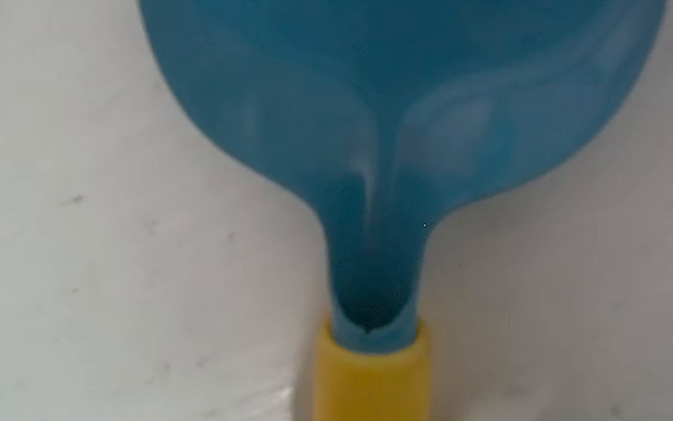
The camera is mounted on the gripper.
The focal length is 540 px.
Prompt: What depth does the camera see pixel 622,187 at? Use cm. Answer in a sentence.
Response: In this image, the depth of pixel 622,187 is roughly 7.5cm.

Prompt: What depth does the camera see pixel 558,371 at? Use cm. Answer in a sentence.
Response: In this image, the depth of pixel 558,371 is roughly 8.8cm.

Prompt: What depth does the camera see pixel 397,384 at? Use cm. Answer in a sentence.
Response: In this image, the depth of pixel 397,384 is roughly 7.9cm.

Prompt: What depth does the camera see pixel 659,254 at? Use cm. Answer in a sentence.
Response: In this image, the depth of pixel 659,254 is roughly 7.7cm.

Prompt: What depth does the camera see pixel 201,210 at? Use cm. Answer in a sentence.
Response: In this image, the depth of pixel 201,210 is roughly 9.1cm.

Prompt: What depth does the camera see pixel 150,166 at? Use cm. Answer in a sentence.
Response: In this image, the depth of pixel 150,166 is roughly 8.9cm.

